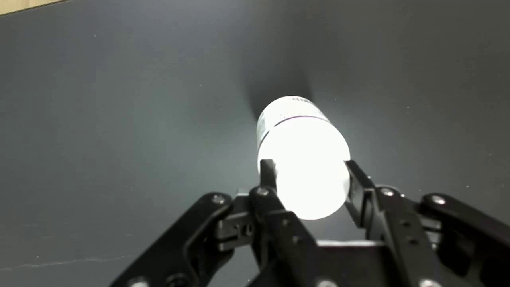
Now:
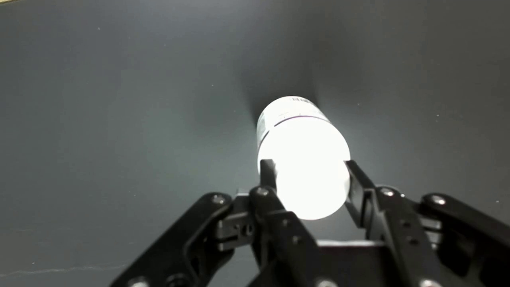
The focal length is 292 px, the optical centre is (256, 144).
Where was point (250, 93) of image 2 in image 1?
[247, 90]
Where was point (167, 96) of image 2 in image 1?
[168, 93]
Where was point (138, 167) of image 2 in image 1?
[139, 161]
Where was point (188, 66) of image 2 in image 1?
[188, 64]
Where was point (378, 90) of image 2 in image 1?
[369, 87]
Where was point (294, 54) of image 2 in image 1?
[289, 52]
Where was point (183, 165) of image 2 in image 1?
[183, 159]
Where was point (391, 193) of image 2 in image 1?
on the gripper
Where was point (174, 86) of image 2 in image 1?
[175, 83]
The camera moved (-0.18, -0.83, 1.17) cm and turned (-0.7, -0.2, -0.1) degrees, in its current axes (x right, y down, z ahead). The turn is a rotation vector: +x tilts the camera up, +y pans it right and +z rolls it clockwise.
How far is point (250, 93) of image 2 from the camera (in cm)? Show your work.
Same point in image 1: (247, 90)
Lens distortion: small
Without the rotation = (247, 90) rotated by (0.7, 0.2, 0.1) degrees = (248, 86)
Parallax in y = 86 - 93 = -7 px, too small to triangulate
Estimated depth ≈ 24.7 cm
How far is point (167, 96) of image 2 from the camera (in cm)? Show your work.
Same point in image 1: (168, 93)
Lens distortion: small
Without the rotation = (168, 93) rotated by (0.7, 0.2, 0.1) degrees = (169, 89)
Parallax in y = 89 - 96 = -7 px, too small to triangulate
Estimated depth ≈ 24.7 cm
